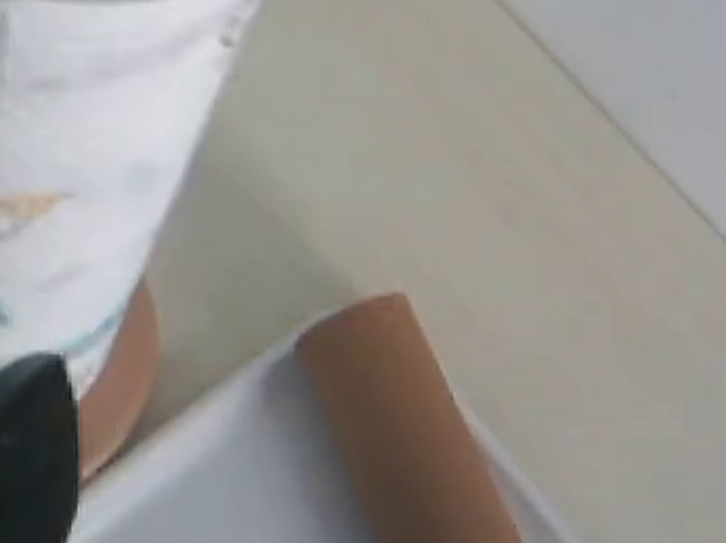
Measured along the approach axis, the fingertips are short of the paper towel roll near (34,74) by 88 millimeters.
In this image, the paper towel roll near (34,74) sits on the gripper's left.
